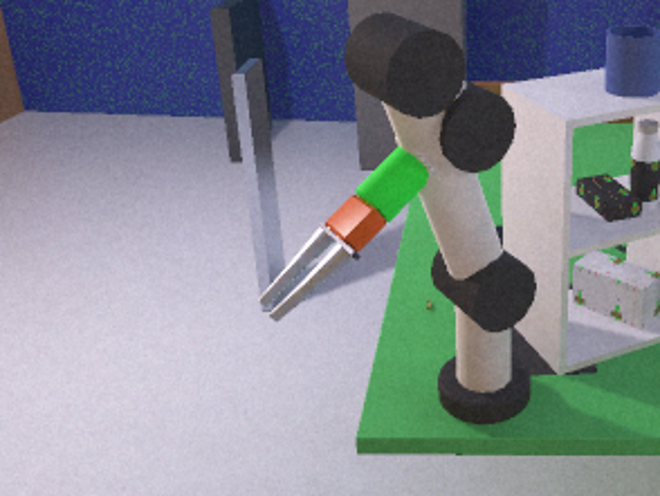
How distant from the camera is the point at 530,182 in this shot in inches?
45.58

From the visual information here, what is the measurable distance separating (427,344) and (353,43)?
0.56 m

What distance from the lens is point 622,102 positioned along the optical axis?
107.0 centimetres

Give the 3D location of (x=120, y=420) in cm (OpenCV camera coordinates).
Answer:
(-56.9, 47.6, 255.5)

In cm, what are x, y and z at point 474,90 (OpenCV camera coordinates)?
(16.8, -18.1, 93.2)

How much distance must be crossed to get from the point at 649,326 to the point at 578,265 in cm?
14.7

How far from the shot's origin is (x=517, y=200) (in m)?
1.22

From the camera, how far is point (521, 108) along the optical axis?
1133mm

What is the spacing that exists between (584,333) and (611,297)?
7.3 cm

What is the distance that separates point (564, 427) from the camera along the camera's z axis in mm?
1114

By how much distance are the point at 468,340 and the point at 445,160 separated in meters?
0.28

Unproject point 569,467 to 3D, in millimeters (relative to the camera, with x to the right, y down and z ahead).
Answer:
(624, 571, 2146)

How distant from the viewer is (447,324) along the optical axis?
53.54 inches

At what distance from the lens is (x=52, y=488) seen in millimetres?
2351

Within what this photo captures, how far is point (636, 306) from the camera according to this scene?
1248 millimetres

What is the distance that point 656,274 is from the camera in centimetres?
125.6
